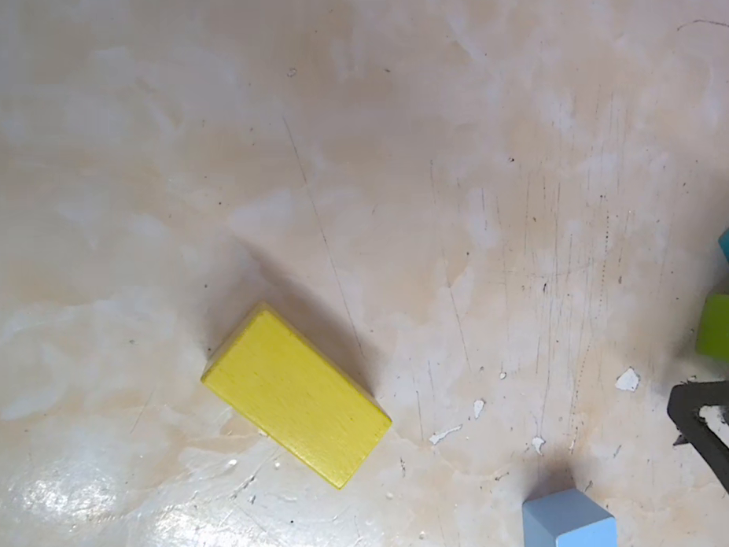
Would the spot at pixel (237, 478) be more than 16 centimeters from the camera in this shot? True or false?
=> True
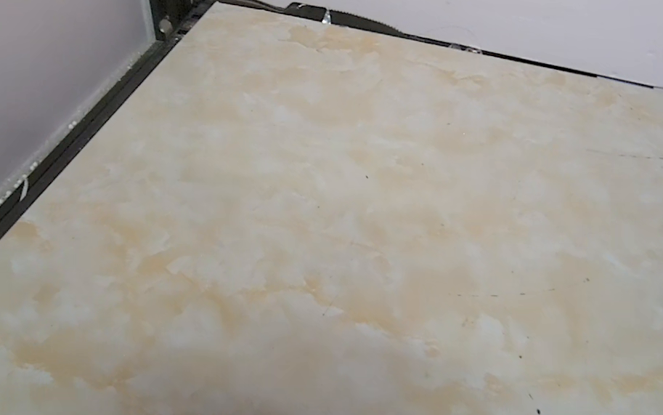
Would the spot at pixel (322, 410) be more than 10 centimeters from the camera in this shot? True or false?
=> True
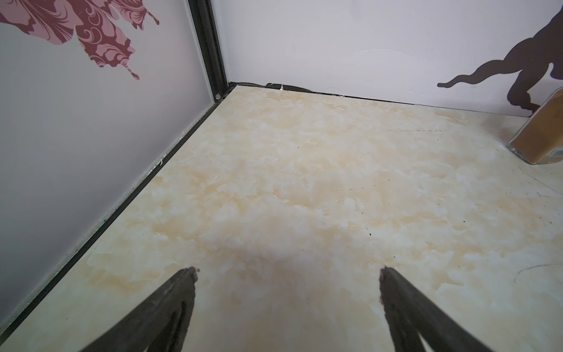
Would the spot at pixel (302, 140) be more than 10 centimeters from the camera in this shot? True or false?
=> True
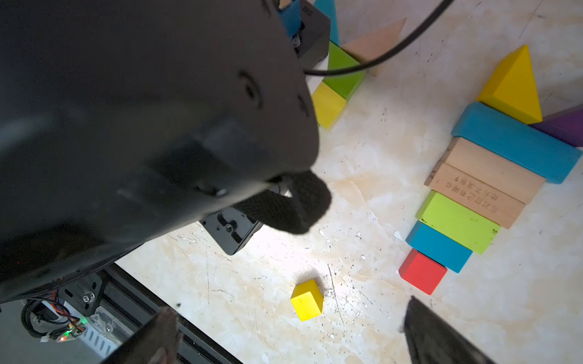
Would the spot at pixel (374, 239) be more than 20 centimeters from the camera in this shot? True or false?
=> True
